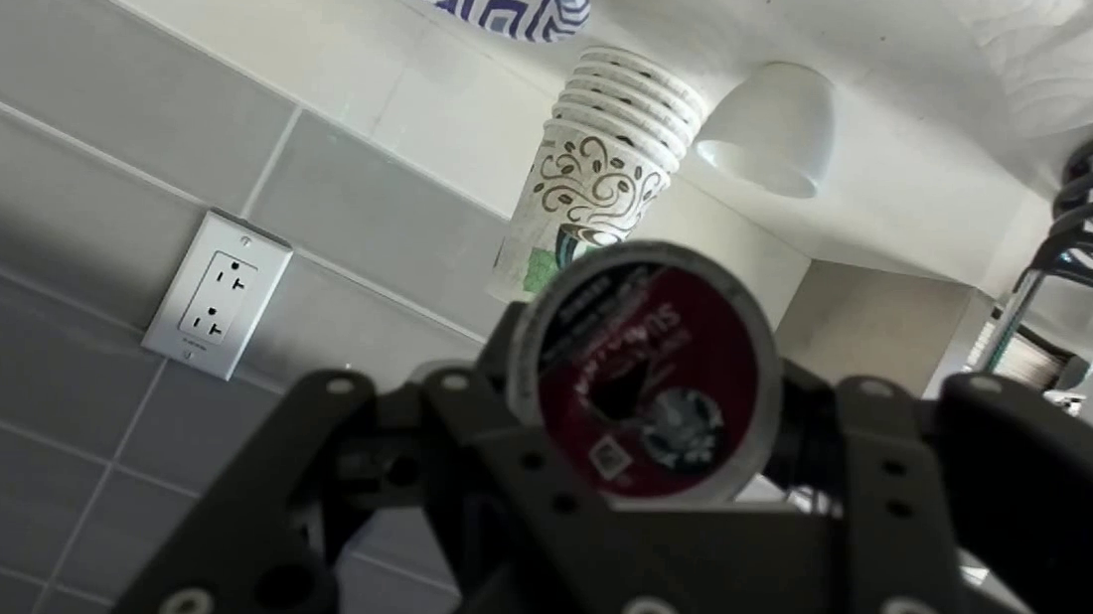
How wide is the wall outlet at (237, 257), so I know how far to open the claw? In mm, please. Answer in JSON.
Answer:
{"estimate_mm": 68}
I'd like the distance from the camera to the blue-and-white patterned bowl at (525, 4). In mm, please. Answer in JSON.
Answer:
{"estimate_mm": 365}
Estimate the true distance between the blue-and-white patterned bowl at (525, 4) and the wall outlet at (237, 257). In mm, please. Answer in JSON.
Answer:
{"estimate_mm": 304}
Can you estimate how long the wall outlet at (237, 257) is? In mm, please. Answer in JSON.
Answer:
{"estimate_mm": 115}
